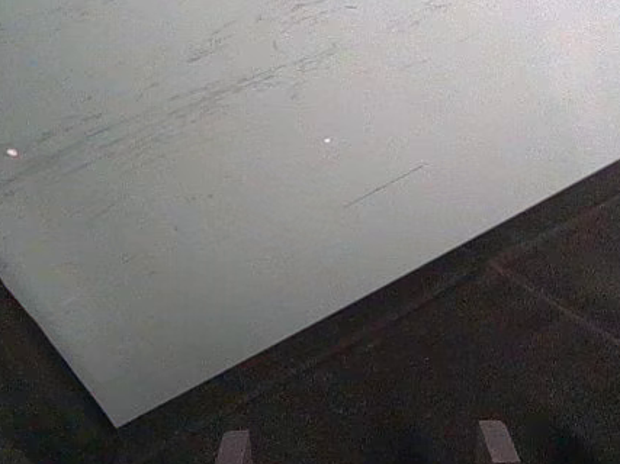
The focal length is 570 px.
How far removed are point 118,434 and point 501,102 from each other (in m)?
0.62

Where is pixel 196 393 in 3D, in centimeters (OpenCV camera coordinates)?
(-8.2, 11.8, 42.4)

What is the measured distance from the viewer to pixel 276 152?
2.301 ft

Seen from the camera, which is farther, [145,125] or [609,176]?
[145,125]

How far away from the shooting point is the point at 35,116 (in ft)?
2.03

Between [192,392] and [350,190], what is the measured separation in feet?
1.27

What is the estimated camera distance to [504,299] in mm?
379

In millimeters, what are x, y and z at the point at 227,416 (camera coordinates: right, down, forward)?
(-55, 124, 388)

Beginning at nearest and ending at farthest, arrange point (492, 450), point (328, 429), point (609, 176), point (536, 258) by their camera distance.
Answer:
point (492, 450) < point (328, 429) < point (536, 258) < point (609, 176)

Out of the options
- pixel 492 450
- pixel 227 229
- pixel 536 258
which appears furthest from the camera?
pixel 227 229

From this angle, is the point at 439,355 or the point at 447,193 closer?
the point at 439,355

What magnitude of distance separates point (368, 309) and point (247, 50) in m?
0.37

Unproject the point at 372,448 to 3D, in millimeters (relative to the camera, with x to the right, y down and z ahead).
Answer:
(35, 121, 318)

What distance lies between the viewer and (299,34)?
0.66 m

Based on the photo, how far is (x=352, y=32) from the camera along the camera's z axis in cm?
67.8

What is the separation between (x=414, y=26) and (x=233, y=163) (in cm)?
28.0

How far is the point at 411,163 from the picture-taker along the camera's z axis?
0.76 meters

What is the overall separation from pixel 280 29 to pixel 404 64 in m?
0.16

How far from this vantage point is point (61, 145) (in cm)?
63.4

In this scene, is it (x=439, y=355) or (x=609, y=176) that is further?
(x=609, y=176)

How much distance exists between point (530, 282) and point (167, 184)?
0.44m

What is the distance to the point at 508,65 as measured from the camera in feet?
2.46

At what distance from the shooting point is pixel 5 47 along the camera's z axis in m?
0.59
